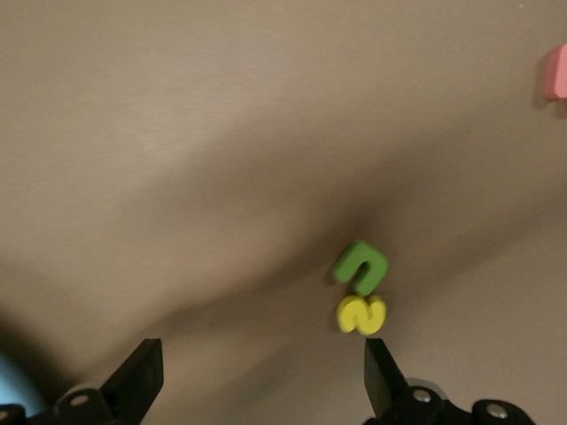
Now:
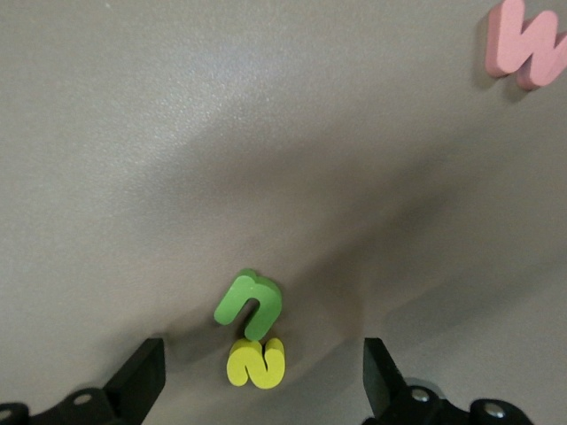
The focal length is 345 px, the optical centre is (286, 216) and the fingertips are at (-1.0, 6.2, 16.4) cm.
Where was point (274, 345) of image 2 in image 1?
[377, 299]
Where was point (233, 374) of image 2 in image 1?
[343, 323]
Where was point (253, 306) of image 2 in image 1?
[361, 269]
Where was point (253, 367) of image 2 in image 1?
[360, 317]
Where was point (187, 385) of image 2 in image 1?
[300, 332]
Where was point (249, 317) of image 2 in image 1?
[357, 277]
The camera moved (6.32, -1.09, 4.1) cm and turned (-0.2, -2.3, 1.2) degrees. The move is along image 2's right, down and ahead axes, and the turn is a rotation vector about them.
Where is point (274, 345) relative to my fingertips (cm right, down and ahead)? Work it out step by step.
Same point in image 1: (377, 299)
Lens distortion: small
Without the rotation = (377, 299) rotated by (0.2, 2.3, -1.2) degrees = (394, 297)
Parallax in x = 394 - 274 = 120 px
Pixels from centre = 394 - 286 = 108 px
Depth = (focal length * move right - pixels from centre * move ahead) / parallax = (345 * 6.32 - 108 * 4.1) / 120 = (2180.4 - 442.8) / 120 = 1737.6 / 120 = 14.5 cm
Right of the camera = (x - centre x) * depth / focal length = (274 - 286) * 14.5 / 345 = -0.5 cm
Down from the camera = (y - centre y) * depth / focal length = (345 - 216) * 14.5 / 345 = 5.4 cm
From the fingertips = (right, down, depth) - fingertips = (-0.5, 5.4, 14.5) - (-1.0, 6.2, 16.4) = (0.5, -0.8, -1.9) cm
Between the fingers? yes
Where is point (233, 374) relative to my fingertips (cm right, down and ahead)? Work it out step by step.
Same point in image 1: (343, 323)
Lens distortion: small
Without the rotation = (343, 323) rotated by (0.2, 2.3, -1.2) degrees = (359, 321)
Parallax in x = 359 - 233 = 126 px
Pixels from centre = 359 - 286 = 73 px
Depth = (focal length * move right - pixels from centre * move ahead) / parallax = (345 * 6.32 - 73 * 4.1) / 126 = (2180.4 - 299.3) / 126 = 1881.1 / 126 = 14.9 cm
Right of the camera = (x - centre x) * depth / focal length = (233 - 286) * 14.9 / 345 = -2.3 cm
Down from the camera = (y - centre y) * depth / focal length = (374 - 216) * 14.9 / 345 = 6.8 cm
From the fingertips = (right, down, depth) - fingertips = (-2.3, 6.8, 14.9) - (-1.0, 6.2, 16.4) = (-1.3, 0.6, -1.5) cm
Between the fingers? yes
